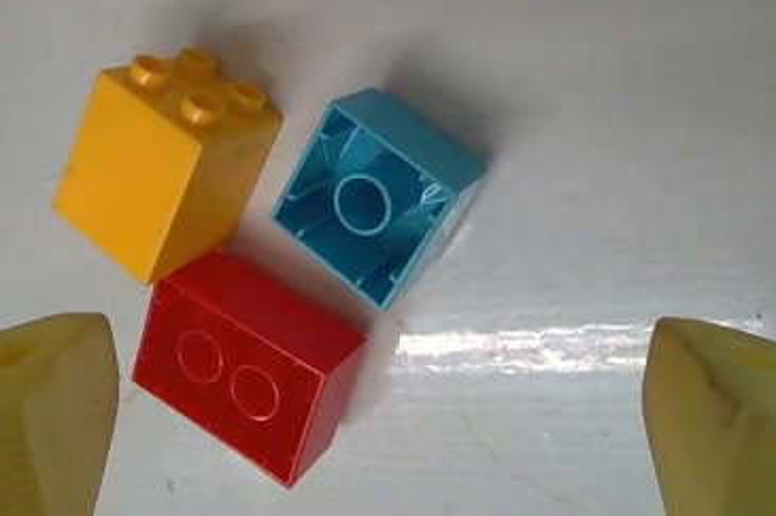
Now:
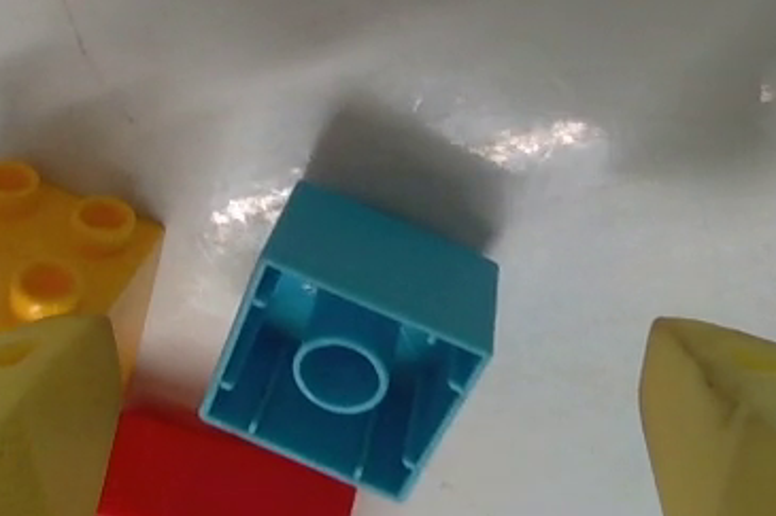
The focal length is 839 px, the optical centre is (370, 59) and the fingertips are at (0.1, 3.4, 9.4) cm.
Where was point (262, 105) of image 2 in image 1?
[362, 38]
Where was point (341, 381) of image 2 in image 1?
[362, 209]
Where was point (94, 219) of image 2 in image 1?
[242, 91]
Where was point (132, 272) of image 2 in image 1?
[255, 128]
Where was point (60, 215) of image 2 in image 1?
[222, 88]
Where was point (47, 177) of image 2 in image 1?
[220, 66]
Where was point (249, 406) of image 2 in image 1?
[302, 218]
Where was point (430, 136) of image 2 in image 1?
[463, 75]
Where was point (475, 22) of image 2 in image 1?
out of view
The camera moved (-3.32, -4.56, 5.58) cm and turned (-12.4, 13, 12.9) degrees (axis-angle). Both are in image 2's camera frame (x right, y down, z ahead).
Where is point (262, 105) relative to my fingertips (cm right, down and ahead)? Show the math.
Match in image 1: (362, 38)
Lens distortion: small
Without the rotation = (362, 38) rotated by (12.4, -13, -12.9) degrees = (139, -125)
Disparity in y = -125 - 105 = -230 px
Pixels from centre = -125 - 59 = -184 px
Depth = (focal length * move down - pixels from centre * move ahead) / disparity = (839 * (-4.56) - (-184) * 5.58) / (-230) = (-3825.84 - (-1026.72)) / (-230) = -2799.12 / (-230) = 12.2 cm
Right of the camera = (x - centre x) * depth / focal length = (262 - 370) * 12.2 / 839 = -1.6 cm
Down from the camera = (y - centre y) * depth / focal length = (105 - 59) * 12.2 / 839 = 0.7 cm
Offset = (right, down, depth) - fingertips = (-1.6, 0.7, 12.2) - (0.1, 3.4, 9.4) = (-1.7, -2.7, 2.8) cm
If I closed now, would that point be between the fingertips? no
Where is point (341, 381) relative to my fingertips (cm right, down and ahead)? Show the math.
Match in image 1: (362, 209)
Lens distortion: small
Without the rotation = (362, 209) rotated by (12.4, -13, -12.9) degrees = (184, 48)
Disparity in y = 48 - 381 = -333 px
Pixels from centre = 48 - 59 = -11 px
Depth = (focal length * move down - pixels from centre * move ahead) / disparity = (839 * (-4.56) - (-11) * 5.58) / (-333) = (-3825.84 - (-61.38)) / (-333) = -3764.46 / (-333) = 11.3 cm
Right of the camera = (x - centre x) * depth / focal length = (341 - 370) * 11.3 / 839 = -0.4 cm
Down from the camera = (y - centre y) * depth / focal length = (381 - 59) * 11.3 / 839 = 4.3 cm
Offset = (right, down, depth) - fingertips = (-0.4, 4.3, 11.3) - (0.1, 3.4, 9.4) = (-0.5, 0.9, 1.9) cm
If I closed now, would that point be between the fingertips? maybe
